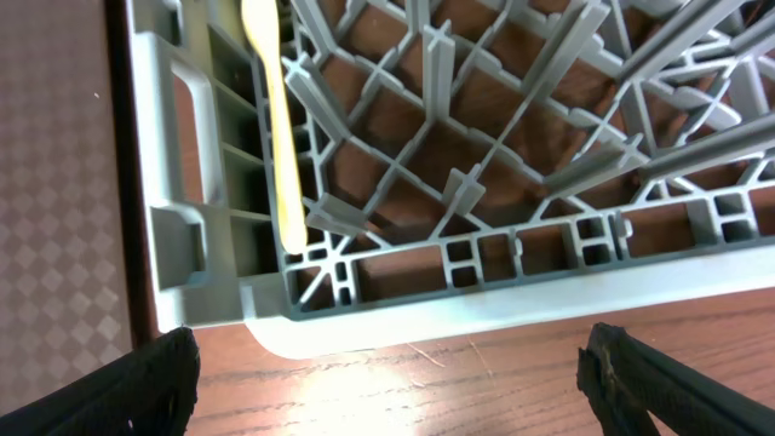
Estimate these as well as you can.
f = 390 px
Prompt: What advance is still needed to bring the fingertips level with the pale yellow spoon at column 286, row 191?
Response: ~11.9 cm

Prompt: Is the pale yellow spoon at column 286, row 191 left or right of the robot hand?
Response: Left

